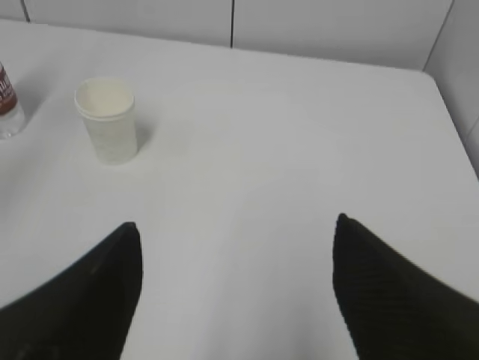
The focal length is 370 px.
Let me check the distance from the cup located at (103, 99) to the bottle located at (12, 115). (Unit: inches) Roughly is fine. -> My estimate is 5in.
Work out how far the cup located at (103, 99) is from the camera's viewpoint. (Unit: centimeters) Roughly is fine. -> 47cm from the camera.
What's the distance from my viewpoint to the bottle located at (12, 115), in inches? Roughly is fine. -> It's 19in away.
